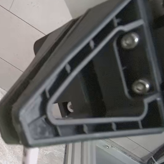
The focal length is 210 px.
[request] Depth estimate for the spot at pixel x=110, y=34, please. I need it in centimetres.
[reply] 11.3 centimetres.
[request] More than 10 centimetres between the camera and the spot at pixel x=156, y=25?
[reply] Yep.
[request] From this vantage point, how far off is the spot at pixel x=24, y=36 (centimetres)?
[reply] 53.6 centimetres.
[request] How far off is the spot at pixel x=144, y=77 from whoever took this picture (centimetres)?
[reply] 12.5 centimetres.
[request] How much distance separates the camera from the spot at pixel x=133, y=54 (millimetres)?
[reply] 125 millimetres.
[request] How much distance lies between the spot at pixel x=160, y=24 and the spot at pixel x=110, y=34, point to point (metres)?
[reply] 0.033 metres.
